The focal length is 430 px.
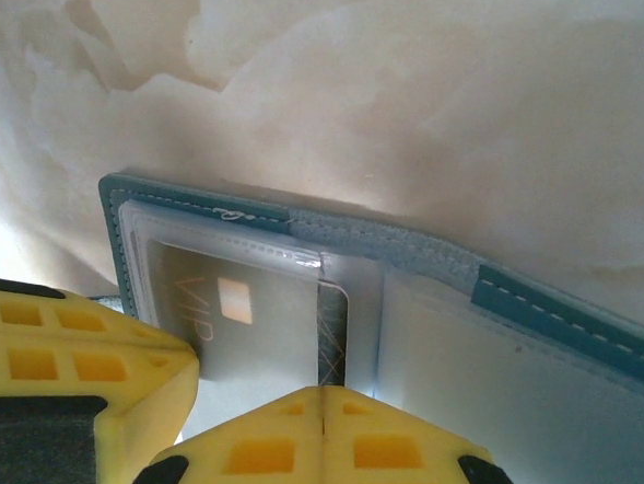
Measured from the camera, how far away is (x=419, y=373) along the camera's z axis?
0.092 meters

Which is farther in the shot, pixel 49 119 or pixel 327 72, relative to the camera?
pixel 49 119

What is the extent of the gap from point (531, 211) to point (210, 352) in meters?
0.082

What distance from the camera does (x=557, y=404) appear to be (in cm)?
8.2

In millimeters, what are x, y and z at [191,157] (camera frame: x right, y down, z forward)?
(-31, -20, 102)

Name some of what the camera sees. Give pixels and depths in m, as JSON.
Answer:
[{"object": "dark card", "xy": [331, 340], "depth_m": 0.094}, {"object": "VIP card", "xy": [224, 307], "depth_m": 0.103}]

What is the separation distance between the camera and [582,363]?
0.078 metres

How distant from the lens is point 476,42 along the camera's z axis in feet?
0.223

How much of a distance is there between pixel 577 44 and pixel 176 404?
10.4 cm

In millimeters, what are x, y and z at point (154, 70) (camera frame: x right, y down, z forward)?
(-38, -39, 97)

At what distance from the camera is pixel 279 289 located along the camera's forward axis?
9.4cm

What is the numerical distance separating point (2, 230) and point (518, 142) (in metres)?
0.170

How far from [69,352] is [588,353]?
10.0 cm

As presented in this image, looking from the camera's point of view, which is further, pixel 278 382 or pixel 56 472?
pixel 278 382

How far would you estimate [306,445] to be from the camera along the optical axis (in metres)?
0.067

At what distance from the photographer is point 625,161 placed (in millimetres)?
66

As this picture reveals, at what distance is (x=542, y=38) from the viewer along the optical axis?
2.52 inches

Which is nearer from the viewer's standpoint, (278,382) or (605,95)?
(605,95)
